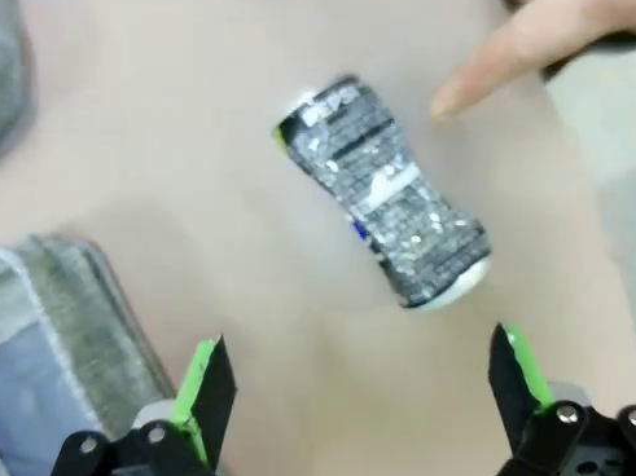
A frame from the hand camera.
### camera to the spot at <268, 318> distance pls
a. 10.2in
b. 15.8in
a.

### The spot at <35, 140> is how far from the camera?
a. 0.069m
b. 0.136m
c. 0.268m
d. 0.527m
c.

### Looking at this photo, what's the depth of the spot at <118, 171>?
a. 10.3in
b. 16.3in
a.

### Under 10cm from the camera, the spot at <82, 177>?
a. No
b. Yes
a.

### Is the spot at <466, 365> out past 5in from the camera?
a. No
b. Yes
b.

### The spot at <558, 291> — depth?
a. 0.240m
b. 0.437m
a.

